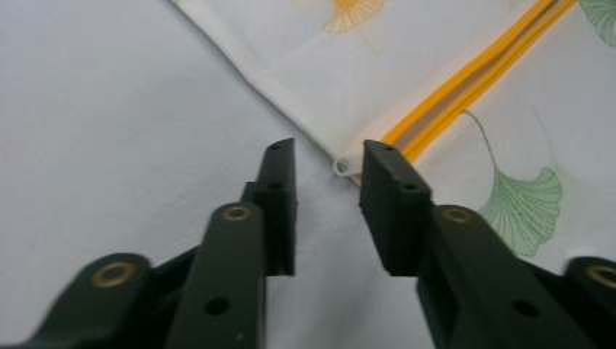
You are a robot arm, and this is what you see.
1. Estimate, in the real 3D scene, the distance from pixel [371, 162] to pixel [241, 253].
0.052 metres
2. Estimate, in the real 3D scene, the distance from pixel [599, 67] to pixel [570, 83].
0.021 metres
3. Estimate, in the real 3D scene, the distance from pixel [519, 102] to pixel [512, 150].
0.027 metres
